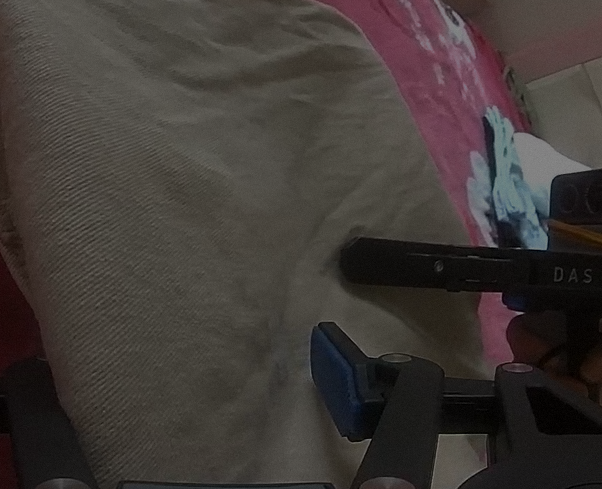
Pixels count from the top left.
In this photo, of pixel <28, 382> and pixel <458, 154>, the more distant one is pixel <458, 154>.
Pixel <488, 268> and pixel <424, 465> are 15.5cm apart.
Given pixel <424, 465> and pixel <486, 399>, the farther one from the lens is pixel <486, 399>.
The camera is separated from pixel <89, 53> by 10.7cm.
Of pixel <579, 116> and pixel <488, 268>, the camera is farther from pixel <579, 116>.
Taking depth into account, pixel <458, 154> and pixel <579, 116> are 80.4cm apart.
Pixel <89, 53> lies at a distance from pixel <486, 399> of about 10.3cm.
